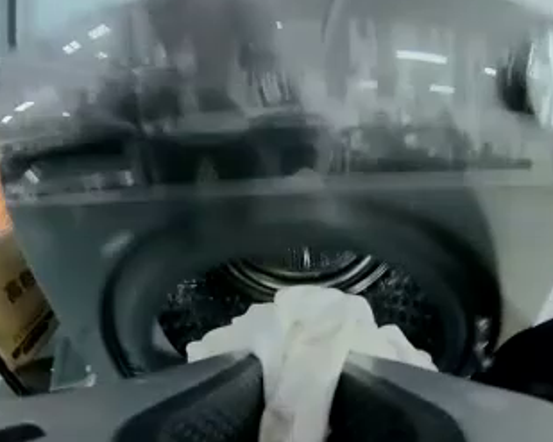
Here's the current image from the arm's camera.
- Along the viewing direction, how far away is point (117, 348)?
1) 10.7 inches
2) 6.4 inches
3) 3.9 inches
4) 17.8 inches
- 1
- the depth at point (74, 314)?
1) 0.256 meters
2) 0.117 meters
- 1
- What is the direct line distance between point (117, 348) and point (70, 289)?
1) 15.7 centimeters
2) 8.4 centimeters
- 2
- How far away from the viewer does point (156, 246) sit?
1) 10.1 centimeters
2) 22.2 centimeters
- 2
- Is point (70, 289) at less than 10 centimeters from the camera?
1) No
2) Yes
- 1
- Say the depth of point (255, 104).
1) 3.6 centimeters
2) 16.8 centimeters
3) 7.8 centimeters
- 2
